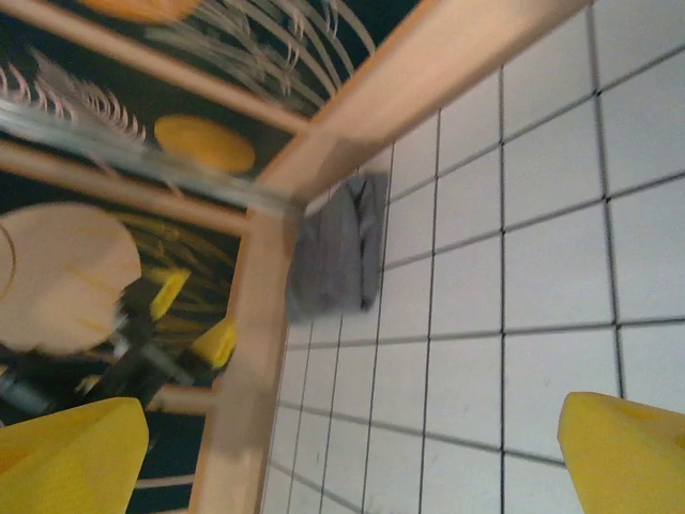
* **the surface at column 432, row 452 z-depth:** 42.0 cm
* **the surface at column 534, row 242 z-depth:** 37.6 cm
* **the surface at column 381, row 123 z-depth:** 62.1 cm
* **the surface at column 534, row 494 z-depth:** 32.0 cm
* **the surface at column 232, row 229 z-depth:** 85.9 cm
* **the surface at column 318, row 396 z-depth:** 65.0 cm
